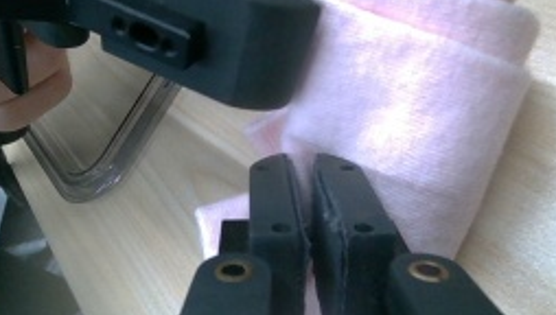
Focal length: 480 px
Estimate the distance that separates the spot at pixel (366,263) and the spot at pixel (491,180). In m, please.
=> As the crow flies, the spot at pixel (366,263) to the spot at pixel (491,180) is 0.056 m.
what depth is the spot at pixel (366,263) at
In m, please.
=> Relative to the camera, the spot at pixel (366,263) sits at a depth of 0.072 m.
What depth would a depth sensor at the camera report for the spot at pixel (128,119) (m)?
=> The scene depth at the spot at pixel (128,119) is 0.201 m.
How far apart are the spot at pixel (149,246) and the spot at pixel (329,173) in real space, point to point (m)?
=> Going straight from the spot at pixel (149,246) to the spot at pixel (329,173) covers 0.106 m.
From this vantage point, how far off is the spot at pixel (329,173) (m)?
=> In camera coordinates, the spot at pixel (329,173) has a depth of 0.088 m.
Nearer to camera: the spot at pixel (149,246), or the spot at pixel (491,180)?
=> Measured from the camera, the closer of the spot at pixel (149,246) and the spot at pixel (491,180) is the spot at pixel (491,180).
